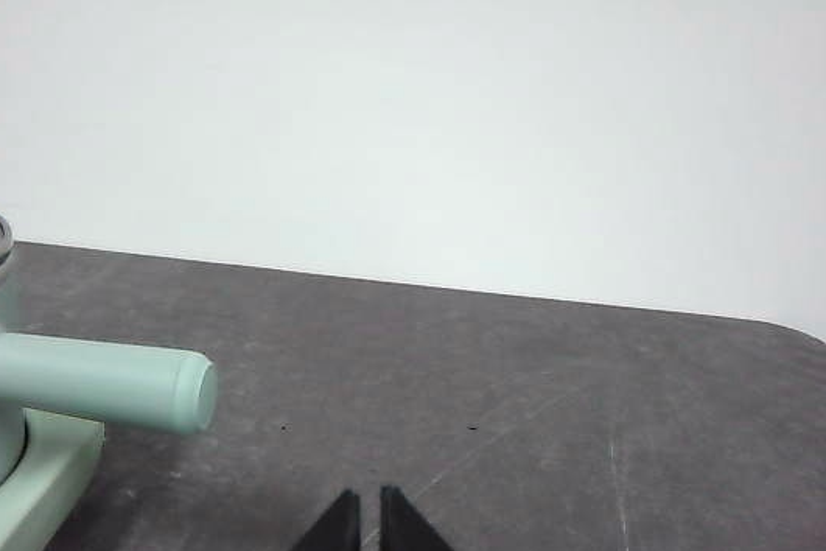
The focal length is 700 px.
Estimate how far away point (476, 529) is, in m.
0.376
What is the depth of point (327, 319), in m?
0.624
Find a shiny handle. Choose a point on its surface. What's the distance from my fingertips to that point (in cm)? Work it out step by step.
Where the fingertips would meet: at (372, 513), depth ≈ 12.3 cm
Shiny handle: at (153, 386), depth ≈ 24.7 cm
Forward = object depth − fingertip depth = 24.7 − 12.3 = 12.4 cm
Right of the fingertips ≈ -7.6 cm
Down from the fingertips ≈ -1.5 cm
Total distance = √(forward² + right² + down²) = √(12.4² + (-7.6)² + (-1.5)²) = 14.6 cm
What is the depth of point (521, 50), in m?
0.647
